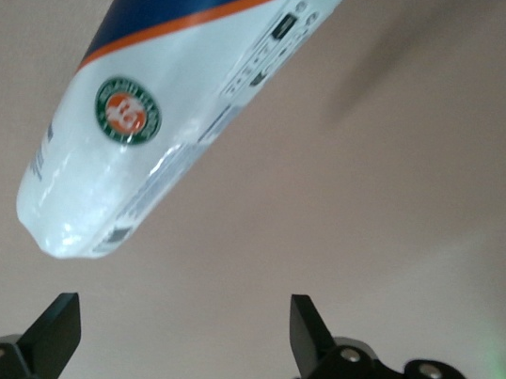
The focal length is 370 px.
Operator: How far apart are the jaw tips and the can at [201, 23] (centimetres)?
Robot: Looks like 12.2 centimetres.
